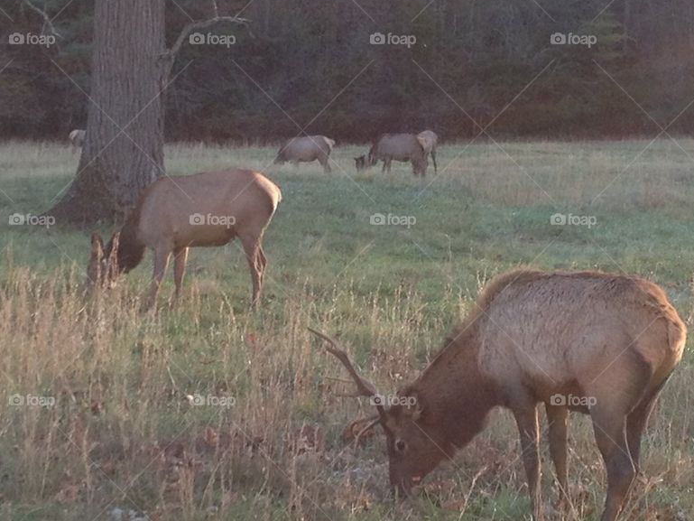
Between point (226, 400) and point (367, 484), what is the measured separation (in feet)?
3.84

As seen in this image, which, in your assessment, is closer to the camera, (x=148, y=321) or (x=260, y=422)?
(x=260, y=422)

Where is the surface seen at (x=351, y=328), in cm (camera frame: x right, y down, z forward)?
(4, 53, 805)

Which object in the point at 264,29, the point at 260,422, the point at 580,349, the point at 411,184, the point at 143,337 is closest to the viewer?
the point at 580,349

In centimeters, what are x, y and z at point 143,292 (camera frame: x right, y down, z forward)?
(-188, 29, 964)

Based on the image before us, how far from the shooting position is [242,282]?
34.8 feet

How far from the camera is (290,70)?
126ft

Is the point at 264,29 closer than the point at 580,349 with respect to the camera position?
No

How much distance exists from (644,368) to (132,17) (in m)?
10.5

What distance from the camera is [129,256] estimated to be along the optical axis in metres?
10.2

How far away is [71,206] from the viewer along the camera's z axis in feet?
43.7

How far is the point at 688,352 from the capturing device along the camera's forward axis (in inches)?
313

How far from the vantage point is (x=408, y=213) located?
15235 mm

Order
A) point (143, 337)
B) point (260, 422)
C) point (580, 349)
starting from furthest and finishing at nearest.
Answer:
point (143, 337), point (260, 422), point (580, 349)

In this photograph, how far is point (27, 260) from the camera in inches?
429

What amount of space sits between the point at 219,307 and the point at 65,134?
85.1 ft

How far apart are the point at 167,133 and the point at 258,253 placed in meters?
25.6

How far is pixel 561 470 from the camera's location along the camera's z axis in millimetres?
5436

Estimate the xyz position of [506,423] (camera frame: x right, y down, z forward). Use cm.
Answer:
(100, 102, 643)

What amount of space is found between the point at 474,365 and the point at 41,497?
2.32 m

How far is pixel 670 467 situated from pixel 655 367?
1.08 meters

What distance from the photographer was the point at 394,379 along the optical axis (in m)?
6.86
